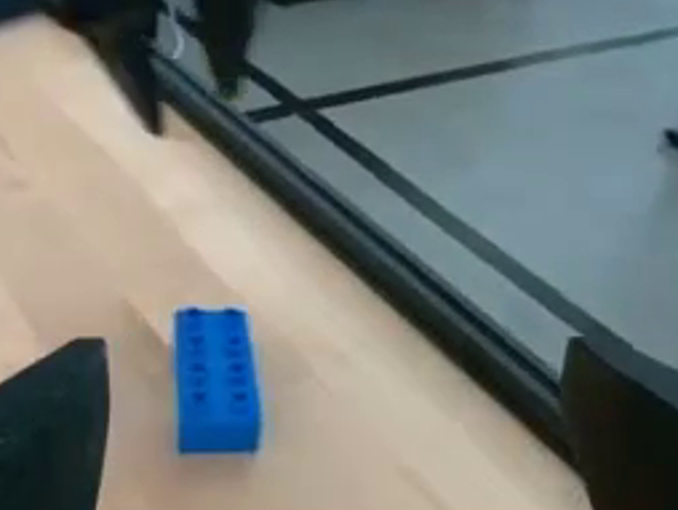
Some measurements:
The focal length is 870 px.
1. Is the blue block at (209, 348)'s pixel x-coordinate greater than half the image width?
No
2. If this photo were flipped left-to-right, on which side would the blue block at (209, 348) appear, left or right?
Right
